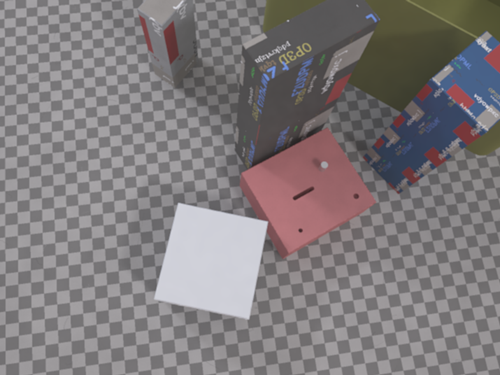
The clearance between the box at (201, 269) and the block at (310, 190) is 0.6 centimetres.
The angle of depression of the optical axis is 74 degrees.
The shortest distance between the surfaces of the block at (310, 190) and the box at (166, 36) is 12.9 centimetres.
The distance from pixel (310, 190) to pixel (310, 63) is 16.7 centimetres.
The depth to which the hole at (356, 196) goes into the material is 0.5 centimetres.
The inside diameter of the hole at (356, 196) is 0.5 centimetres.
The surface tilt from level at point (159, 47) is 90 degrees.
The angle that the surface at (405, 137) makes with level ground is 90 degrees.
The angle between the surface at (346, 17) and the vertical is 90 degrees.
